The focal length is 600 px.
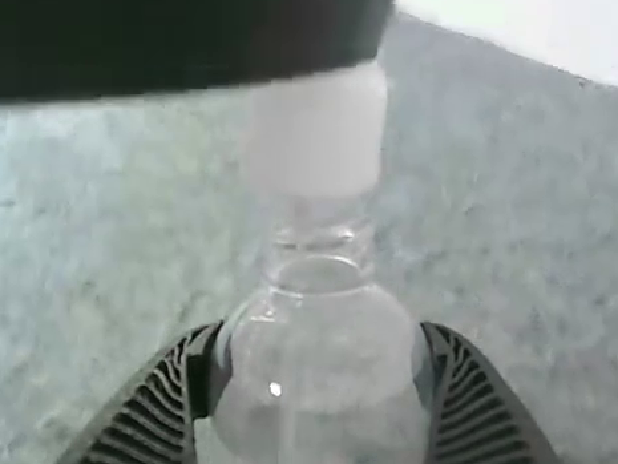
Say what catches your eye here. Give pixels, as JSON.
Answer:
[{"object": "clear bottle", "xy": [315, 431]}]

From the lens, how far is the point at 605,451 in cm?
21.0

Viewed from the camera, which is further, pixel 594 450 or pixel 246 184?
pixel 246 184

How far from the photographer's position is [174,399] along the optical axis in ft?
0.346

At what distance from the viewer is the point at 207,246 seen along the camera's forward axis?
0.926 feet

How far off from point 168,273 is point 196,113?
11.3 cm

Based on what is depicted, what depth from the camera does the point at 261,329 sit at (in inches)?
4.72

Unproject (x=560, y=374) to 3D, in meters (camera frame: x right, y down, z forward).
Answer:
(0.098, 0.056, 0.231)

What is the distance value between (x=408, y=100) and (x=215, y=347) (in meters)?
0.265

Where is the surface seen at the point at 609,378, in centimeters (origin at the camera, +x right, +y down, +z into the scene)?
(11.6, 5.7, 22.8)

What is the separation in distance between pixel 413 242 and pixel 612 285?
0.088 meters

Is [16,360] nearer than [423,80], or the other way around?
[16,360]

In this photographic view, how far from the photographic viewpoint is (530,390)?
0.749 feet

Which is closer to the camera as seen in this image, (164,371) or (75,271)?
(164,371)

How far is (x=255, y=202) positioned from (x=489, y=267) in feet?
0.383

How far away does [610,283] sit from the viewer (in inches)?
10.07

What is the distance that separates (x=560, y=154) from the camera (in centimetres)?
31.5

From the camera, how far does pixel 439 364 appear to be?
0.363 feet
